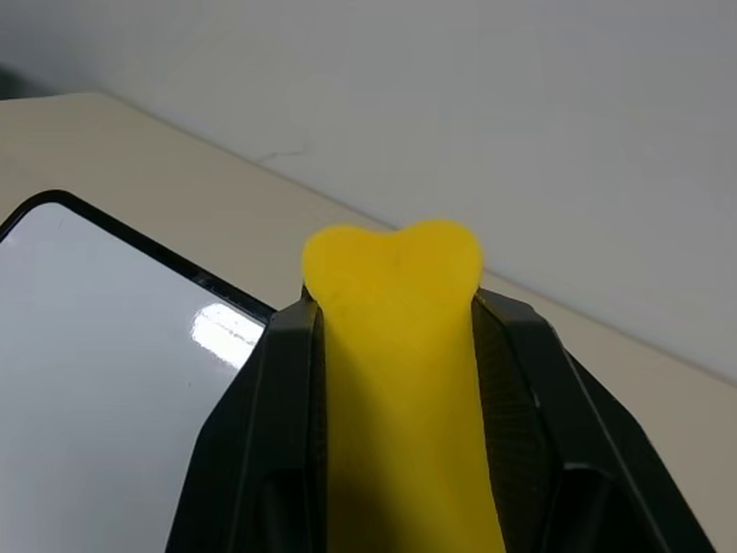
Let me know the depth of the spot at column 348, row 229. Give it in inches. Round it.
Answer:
4 inches or so.
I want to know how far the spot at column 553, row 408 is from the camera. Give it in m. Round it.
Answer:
The spot at column 553, row 408 sits about 0.07 meters away.
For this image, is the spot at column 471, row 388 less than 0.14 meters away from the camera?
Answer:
Yes
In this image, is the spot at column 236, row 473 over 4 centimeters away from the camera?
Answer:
Yes
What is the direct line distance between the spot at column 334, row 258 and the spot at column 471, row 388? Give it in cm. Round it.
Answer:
Roughly 3 centimeters.
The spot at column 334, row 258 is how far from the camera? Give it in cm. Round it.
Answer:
Roughly 10 centimeters.
